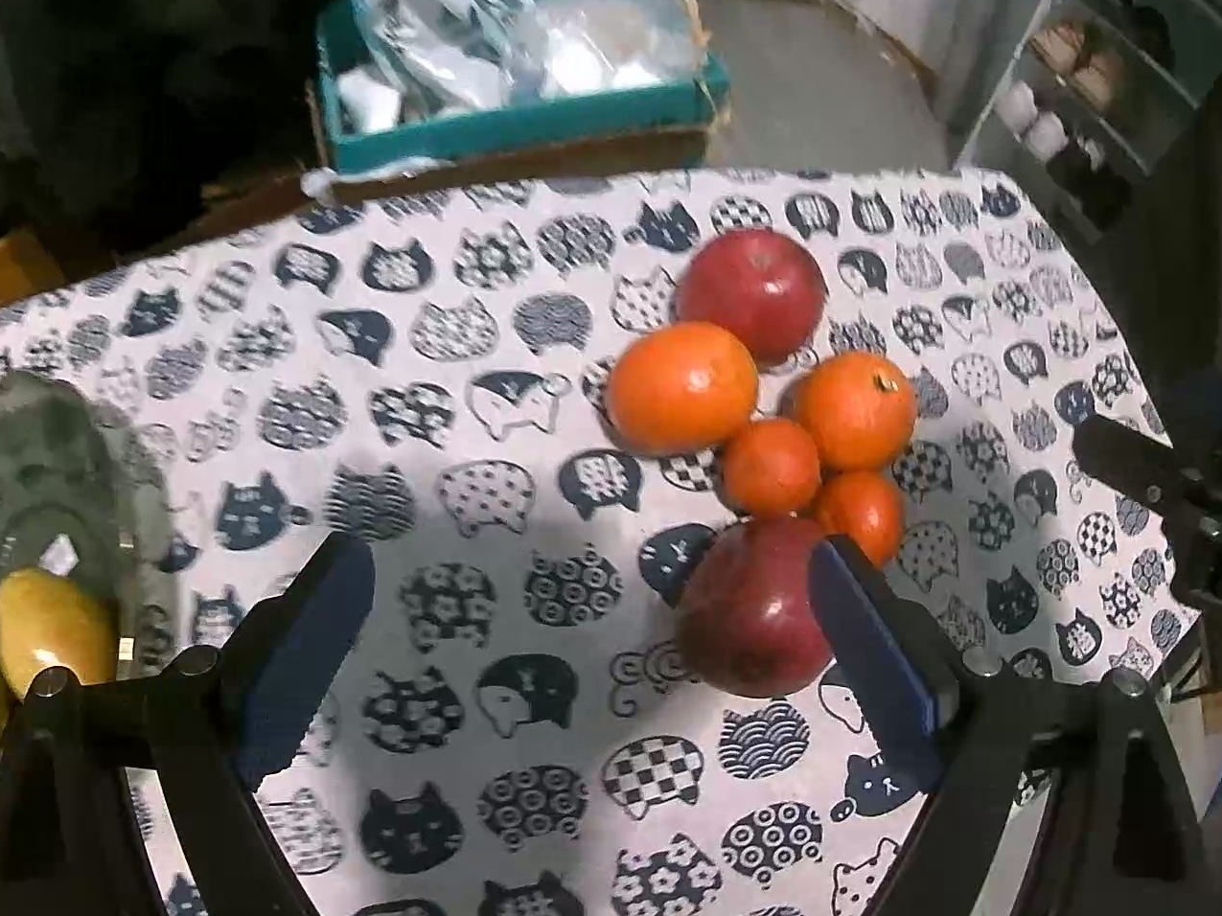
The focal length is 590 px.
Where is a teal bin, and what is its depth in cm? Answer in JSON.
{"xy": [674, 105], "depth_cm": 47.0}
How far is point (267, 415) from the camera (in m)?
0.23
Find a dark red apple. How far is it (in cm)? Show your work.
Pixel: (753, 284)
Opposite edges: (695, 256), (816, 324)
Size in pixels = √((816 − 695)² + (324 − 256)²) = 139 px
Actual size ≈ 6.7 cm
Depth = focal length × actual size ÷ size in pixels = 590 × 6.7 ÷ 139 = 28.4 cm
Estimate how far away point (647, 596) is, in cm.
23.7
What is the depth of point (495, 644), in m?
0.21
